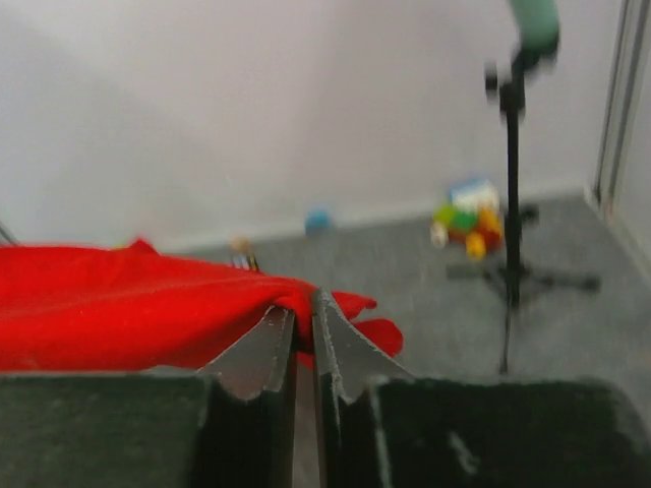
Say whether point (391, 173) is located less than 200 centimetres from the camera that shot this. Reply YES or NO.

YES.

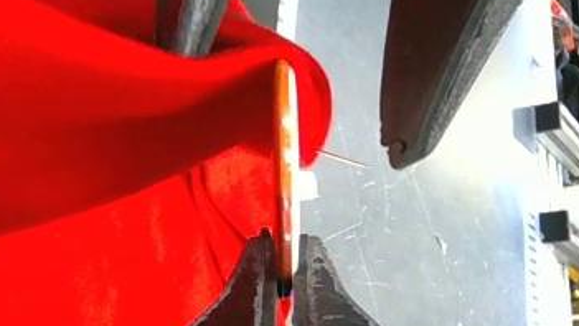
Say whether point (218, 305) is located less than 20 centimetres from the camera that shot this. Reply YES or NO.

YES.

